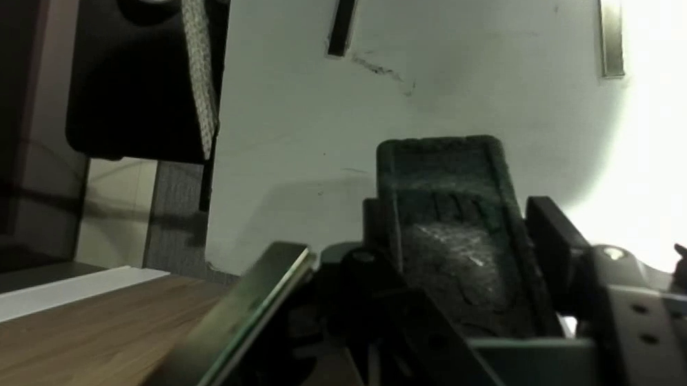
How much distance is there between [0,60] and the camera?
1.492m

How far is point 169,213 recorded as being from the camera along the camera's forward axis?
1.402m

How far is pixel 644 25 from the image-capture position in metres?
0.250

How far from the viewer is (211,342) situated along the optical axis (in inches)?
3.71

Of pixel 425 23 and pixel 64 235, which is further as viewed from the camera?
pixel 64 235

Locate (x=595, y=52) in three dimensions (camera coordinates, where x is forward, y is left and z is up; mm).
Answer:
(256, -132, 74)

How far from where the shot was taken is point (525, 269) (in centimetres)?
13.4

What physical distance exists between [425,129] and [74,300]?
3.378 feet

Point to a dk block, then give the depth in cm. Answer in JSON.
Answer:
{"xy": [445, 189], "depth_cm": 15.3}

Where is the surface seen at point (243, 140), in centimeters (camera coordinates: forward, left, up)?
(31.2, 6.1, 3.2)

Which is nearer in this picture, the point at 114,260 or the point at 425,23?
the point at 425,23

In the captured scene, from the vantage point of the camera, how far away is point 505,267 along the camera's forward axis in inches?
5.29

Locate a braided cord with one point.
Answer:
[196,46]

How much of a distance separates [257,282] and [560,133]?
0.206 m

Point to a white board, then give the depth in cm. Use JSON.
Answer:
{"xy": [470, 81], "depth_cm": 27.4}

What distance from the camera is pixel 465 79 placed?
27.5 cm

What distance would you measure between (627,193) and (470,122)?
0.288ft

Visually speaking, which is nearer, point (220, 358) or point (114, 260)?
point (220, 358)

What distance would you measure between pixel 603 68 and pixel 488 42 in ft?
0.201

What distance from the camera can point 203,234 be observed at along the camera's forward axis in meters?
1.383
